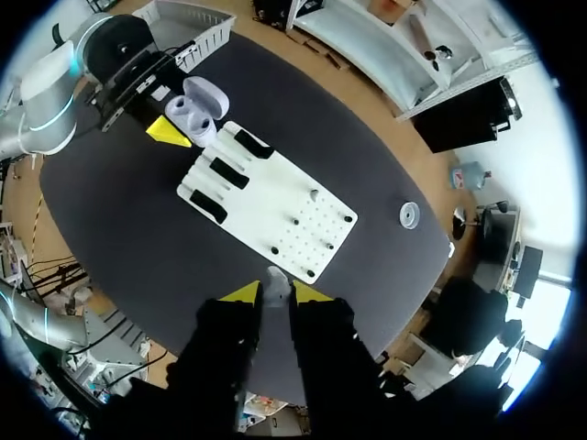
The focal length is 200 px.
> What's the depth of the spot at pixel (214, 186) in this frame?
0.307m
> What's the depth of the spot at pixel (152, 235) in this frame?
0.295m
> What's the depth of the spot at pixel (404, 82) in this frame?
1.036m
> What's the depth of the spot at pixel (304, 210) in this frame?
0.335m
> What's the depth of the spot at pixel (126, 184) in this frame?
0.278m
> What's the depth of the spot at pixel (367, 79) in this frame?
1.145m
